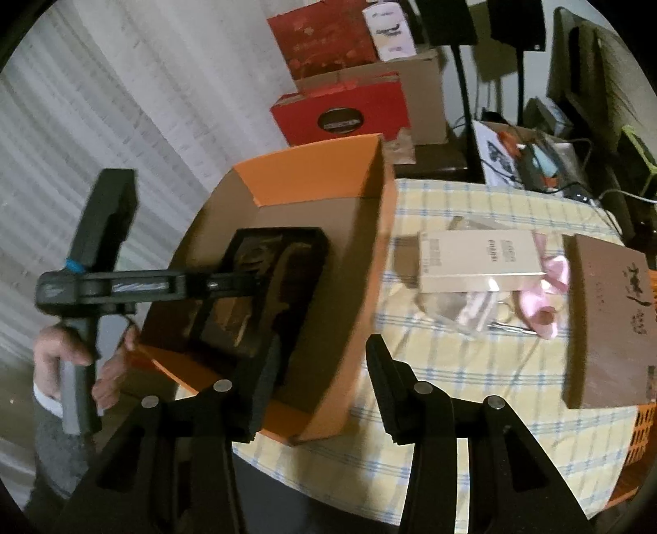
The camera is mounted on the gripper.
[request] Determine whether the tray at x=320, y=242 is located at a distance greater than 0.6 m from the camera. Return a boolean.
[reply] false
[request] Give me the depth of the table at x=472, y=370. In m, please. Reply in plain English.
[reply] Looking through the camera, the table at x=472, y=370 is about 0.183 m away.
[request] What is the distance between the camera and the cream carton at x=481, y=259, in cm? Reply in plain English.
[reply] The z-distance from the camera to the cream carton at x=481, y=259 is 17.9 cm.
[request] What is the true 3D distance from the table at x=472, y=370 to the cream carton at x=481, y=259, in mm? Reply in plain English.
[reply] A string stretched from the table at x=472, y=370 to the cream carton at x=481, y=259 would measure 98 mm.
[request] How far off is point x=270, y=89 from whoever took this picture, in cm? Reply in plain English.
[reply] The distance from the camera to point x=270, y=89 is 51.7 cm.
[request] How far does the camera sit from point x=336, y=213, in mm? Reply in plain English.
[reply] The depth of point x=336, y=213 is 331 mm.
